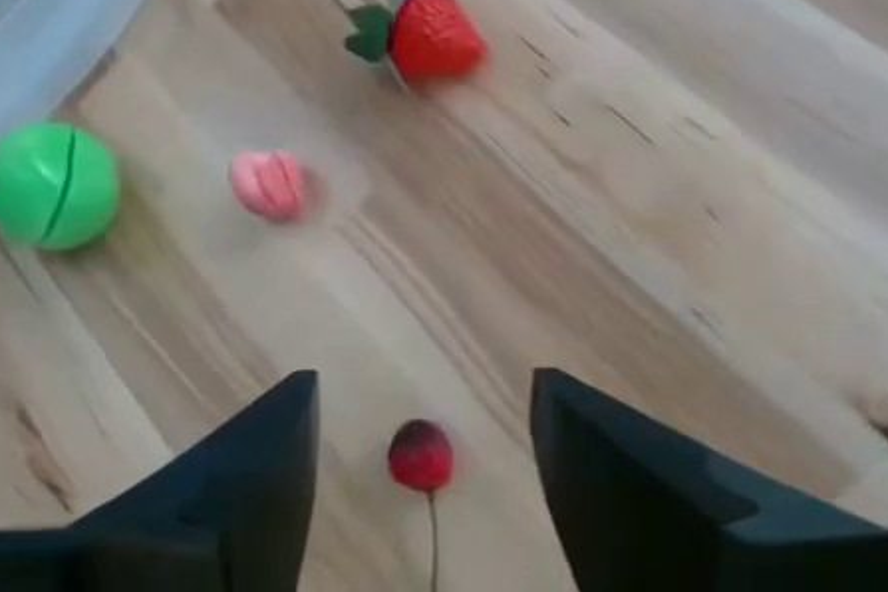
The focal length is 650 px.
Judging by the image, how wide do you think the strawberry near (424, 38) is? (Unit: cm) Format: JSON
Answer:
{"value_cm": 3.6}
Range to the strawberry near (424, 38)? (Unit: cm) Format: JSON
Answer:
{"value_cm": 22.1}
